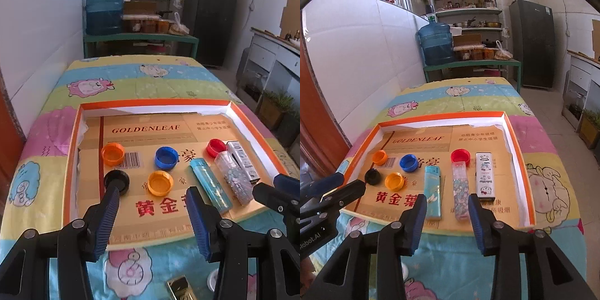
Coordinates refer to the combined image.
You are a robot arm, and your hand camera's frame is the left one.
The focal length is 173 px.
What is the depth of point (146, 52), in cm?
167.0
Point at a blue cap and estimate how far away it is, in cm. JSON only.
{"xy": [167, 158], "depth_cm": 23.3}
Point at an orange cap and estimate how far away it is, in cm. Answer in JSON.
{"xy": [113, 153], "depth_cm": 22.7}
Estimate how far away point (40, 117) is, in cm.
29.3
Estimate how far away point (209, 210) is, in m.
0.088
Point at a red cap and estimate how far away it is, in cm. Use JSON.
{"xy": [216, 147], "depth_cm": 26.1}
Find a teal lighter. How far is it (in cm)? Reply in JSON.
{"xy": [208, 183], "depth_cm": 20.4}
